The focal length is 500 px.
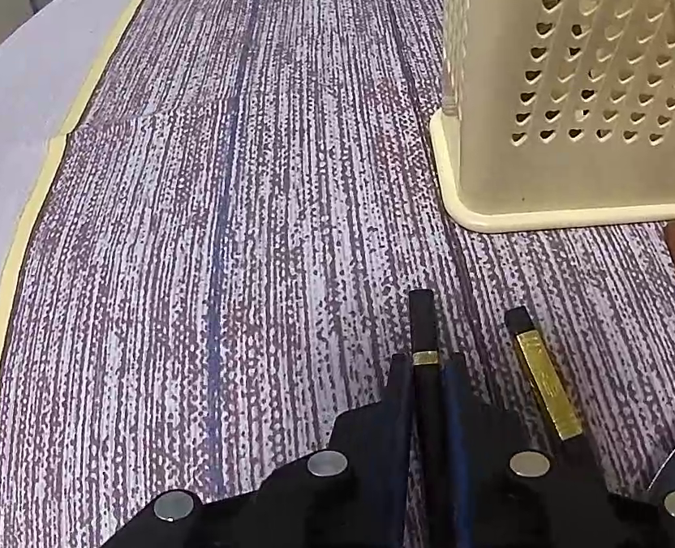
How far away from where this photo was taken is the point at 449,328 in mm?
138

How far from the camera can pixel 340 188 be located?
17.0 cm

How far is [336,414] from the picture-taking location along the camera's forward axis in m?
0.128

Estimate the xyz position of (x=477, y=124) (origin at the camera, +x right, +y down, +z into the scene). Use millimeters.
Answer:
(36, -40, 124)

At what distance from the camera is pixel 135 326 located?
0.489ft

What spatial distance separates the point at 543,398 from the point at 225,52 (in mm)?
212

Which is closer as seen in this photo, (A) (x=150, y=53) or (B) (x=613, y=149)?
(B) (x=613, y=149)

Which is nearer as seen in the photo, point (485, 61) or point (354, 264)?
point (485, 61)

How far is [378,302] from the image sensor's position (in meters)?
0.145

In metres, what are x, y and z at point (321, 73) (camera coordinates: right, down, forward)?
(-0.009, -0.088, 0.209)

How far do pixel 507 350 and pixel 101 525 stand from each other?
12.6 centimetres

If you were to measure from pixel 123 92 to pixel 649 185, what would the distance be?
0.235 meters

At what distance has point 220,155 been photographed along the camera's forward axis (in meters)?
0.187

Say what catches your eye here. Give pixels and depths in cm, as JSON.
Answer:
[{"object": "yellow tape strip", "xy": [16, 250], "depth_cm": 17.3}, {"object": "cream perforated utensil holder", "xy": [671, 21], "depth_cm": 8.5}, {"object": "gold-banded black chopstick", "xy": [541, 387], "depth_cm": 11.7}]

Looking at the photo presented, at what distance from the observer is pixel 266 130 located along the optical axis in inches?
7.54

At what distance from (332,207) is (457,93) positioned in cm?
5.6

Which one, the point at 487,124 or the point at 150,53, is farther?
the point at 150,53

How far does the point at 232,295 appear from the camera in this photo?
0.151 meters
